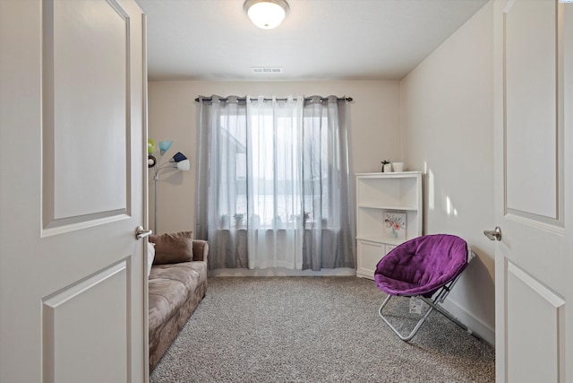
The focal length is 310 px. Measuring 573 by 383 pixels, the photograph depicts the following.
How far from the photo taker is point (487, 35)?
233cm

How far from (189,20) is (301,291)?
2.79 metres

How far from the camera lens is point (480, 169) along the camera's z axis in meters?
2.42

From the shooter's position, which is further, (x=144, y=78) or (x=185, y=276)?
(x=185, y=276)

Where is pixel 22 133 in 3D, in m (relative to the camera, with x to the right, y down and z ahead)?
(-0.61, -0.13, 0.72)

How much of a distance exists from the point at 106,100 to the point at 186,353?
5.77 ft

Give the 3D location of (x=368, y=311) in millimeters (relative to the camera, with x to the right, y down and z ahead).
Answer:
(739, 1082, 2838)

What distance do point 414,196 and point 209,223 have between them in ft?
8.03

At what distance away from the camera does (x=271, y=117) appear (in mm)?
3969

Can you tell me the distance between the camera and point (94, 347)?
3.37 ft

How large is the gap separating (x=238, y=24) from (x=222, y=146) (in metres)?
1.61

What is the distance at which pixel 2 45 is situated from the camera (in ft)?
2.18

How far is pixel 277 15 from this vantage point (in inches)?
92.0

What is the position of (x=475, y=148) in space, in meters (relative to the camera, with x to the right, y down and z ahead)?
(1.49, -0.34, 2.48)

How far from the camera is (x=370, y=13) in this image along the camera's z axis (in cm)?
244

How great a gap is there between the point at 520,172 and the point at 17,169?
155 centimetres

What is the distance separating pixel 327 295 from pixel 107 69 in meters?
2.85

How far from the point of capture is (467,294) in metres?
2.61

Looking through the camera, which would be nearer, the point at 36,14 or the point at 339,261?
the point at 36,14

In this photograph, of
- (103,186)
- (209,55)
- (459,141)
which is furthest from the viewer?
(209,55)

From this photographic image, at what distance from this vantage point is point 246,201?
3936 mm

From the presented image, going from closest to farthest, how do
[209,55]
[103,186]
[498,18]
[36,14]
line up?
[36,14] → [103,186] → [498,18] → [209,55]

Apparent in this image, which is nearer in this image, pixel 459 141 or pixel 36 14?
pixel 36 14
